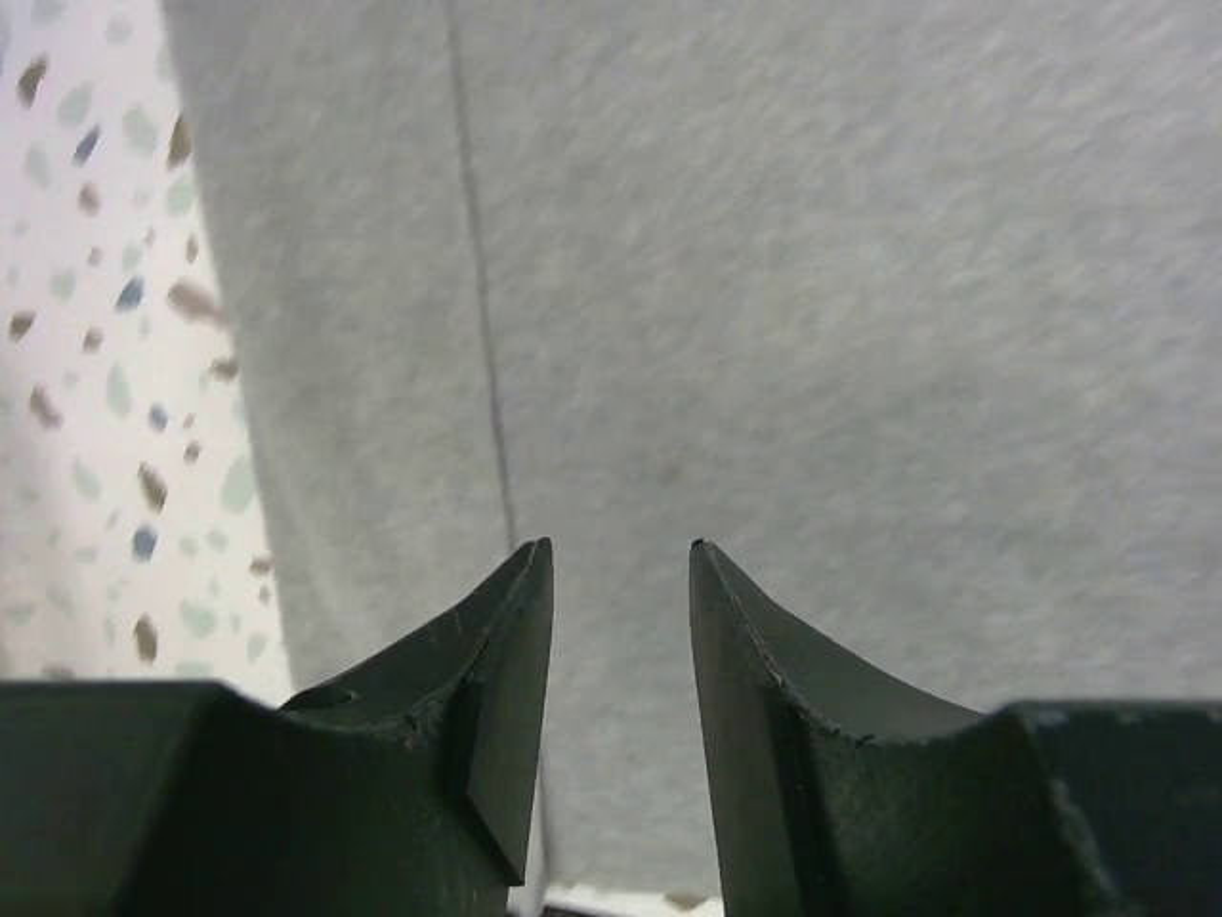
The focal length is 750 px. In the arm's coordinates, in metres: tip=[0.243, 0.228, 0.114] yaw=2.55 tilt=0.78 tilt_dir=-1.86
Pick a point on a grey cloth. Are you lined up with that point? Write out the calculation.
Grey cloth: pixel (846, 285)
Spot straight below the gripper: (712, 484)
Offset right in the picture ≈ 0.040 m
Offset up in the picture ≈ 0.062 m
Picture right, in the arm's axes = (cos(yaw), sin(yaw)) = (cos(2.55), sin(2.55)) = (-0.830, 0.558)
Picture up, in the arm's axes = (-sin(yaw), cos(yaw)) = (-0.558, -0.830)
Move = offset right * picture right + offset up * picture up = 0.040 * (-0.830, 0.558) + 0.062 * (-0.558, -0.830) = (-0.068, -0.029) m
New position = tip + move = (0.243, 0.228) + (-0.068, -0.029) = (0.175, 0.199) m
Length of the move = sqrt((-0.068)^2 + (-0.029)^2) = 0.074 m
Lined up (within 0.02 m)? 0.074 >= 0.02, so no
